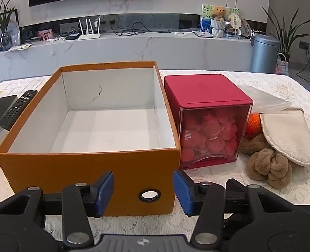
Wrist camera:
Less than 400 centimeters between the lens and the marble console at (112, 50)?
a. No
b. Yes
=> b.
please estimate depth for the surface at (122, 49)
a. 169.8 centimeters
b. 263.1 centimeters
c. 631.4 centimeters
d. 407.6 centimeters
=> a.
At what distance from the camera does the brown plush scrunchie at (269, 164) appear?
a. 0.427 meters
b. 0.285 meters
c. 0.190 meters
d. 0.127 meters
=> b.
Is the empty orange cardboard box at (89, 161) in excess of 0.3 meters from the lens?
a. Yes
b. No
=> b.
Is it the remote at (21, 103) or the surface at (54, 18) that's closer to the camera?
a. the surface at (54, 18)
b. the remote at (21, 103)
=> b.
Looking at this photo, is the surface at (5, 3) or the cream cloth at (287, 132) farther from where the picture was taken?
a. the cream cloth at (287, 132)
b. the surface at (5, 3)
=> b.
